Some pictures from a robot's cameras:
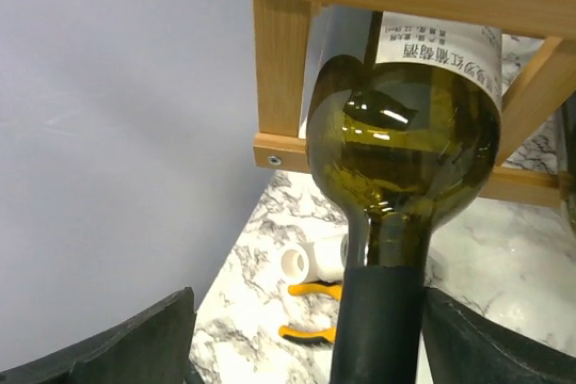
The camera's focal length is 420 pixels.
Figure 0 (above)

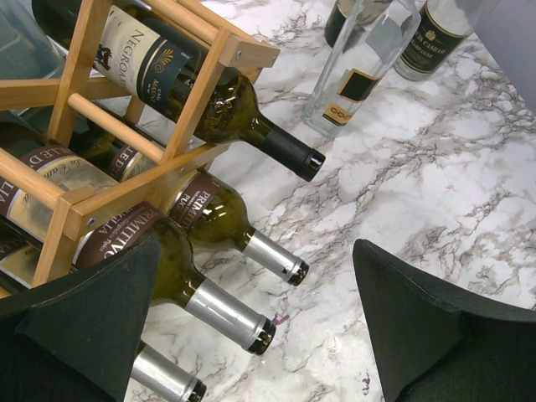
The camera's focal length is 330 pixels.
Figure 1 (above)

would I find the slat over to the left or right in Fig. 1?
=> Left
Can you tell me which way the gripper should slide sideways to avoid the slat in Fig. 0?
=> Left
